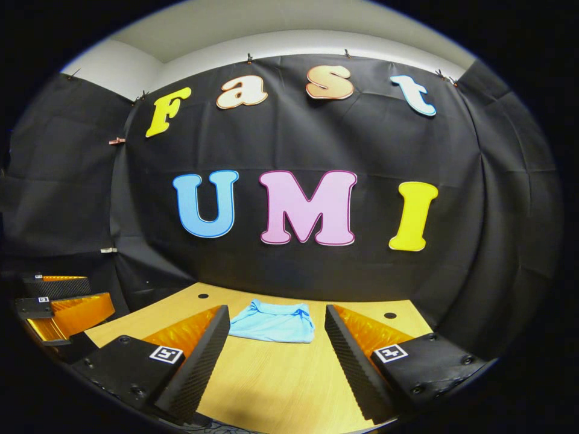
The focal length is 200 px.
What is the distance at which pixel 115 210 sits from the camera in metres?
0.71

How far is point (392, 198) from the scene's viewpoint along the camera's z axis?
2.181 feet

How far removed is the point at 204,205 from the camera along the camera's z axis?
0.77 metres

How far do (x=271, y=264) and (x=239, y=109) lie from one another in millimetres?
786

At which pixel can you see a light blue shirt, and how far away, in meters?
(272, 322), 0.623 meters

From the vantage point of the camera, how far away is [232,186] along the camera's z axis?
0.74 metres

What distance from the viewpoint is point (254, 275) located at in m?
0.82

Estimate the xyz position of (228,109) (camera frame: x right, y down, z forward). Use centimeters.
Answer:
(-26.6, -55.8, 72.0)

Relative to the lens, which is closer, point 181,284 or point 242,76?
point 242,76

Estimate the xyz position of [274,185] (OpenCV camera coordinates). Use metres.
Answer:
(-0.057, -0.136, 0.720)

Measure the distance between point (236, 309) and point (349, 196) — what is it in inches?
26.92

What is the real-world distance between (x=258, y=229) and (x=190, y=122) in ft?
2.21

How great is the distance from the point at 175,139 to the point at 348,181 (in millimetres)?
813

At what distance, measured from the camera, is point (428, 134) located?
1.977ft

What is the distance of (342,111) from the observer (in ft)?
2.17

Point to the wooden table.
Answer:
(275,386)

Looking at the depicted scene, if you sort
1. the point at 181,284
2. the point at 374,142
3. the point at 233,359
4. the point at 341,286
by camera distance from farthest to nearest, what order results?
the point at 181,284 → the point at 341,286 → the point at 374,142 → the point at 233,359

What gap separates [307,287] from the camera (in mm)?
790

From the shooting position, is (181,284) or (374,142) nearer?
(374,142)
